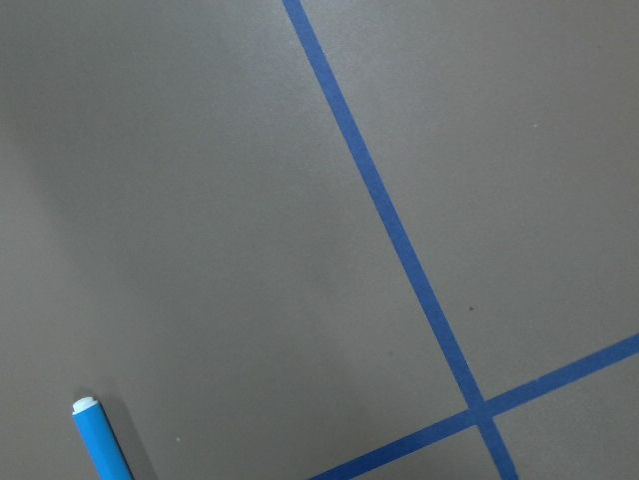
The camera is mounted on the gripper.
Operator: What's the z-distance of point (321, 161) from the camera in mm? Digits only.
Robot: 283
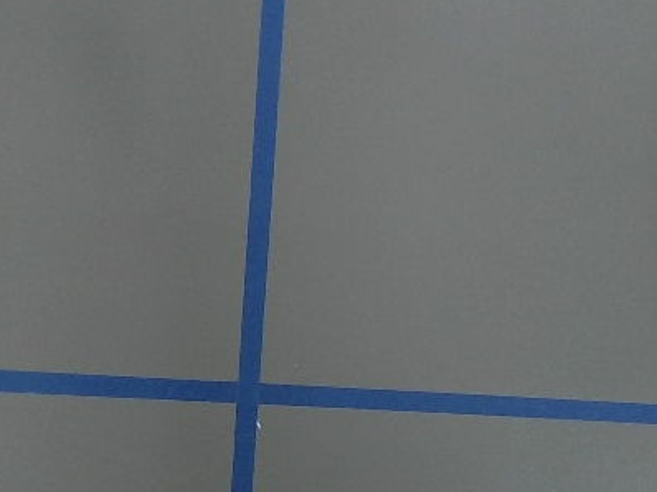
Operator: What's the z-distance of point (40, 464) from the camera in mm? Digits only.
Robot: 356
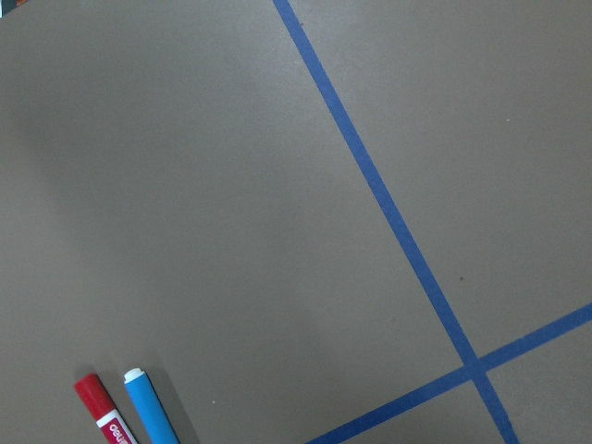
Operator: What's the z-distance of point (536, 73) from the camera in mm? Digits only.
Robot: 298
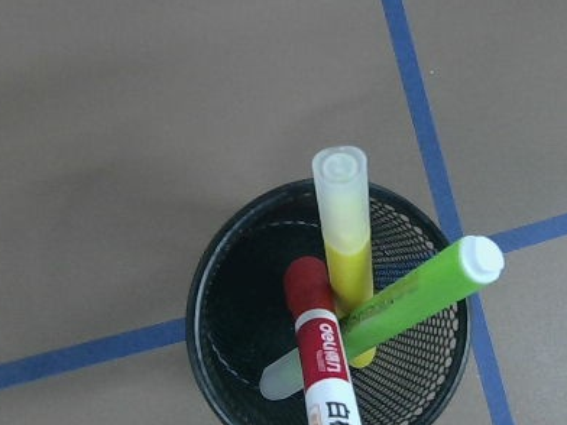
Operator: What's the z-distance of point (255, 5) from the camera in mm? Digits only.
Robot: 311
